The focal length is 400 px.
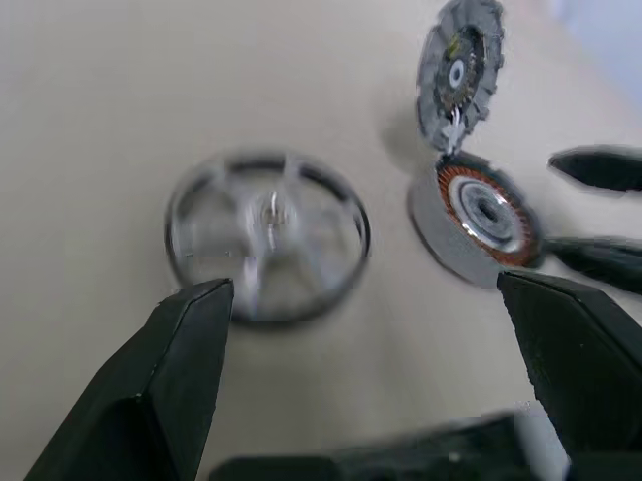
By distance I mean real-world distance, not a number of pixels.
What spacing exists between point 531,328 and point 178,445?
7.6 cm

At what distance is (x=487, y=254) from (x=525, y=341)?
0.470ft

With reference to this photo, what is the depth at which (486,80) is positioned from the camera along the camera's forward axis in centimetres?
26.0

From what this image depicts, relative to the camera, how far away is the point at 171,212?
5.98 inches

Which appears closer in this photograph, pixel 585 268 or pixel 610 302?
pixel 610 302

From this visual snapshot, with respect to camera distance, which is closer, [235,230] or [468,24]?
[235,230]

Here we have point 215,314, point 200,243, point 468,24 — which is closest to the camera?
point 215,314

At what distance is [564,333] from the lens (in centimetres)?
7.6

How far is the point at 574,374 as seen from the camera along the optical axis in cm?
7.3

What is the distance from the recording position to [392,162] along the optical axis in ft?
0.87

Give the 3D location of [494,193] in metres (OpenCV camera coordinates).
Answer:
(0.117, -0.035, 0.271)

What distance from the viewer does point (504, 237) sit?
0.821 ft

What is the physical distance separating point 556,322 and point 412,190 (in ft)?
0.62

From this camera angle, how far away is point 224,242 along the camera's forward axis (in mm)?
151

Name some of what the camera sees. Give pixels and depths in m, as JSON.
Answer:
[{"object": "rotor", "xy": [267, 235], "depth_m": 0.152}]

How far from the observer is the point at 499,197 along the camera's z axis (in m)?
0.27

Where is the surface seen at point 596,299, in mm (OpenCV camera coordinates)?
(51, 10, 74)

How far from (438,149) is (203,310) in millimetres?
206
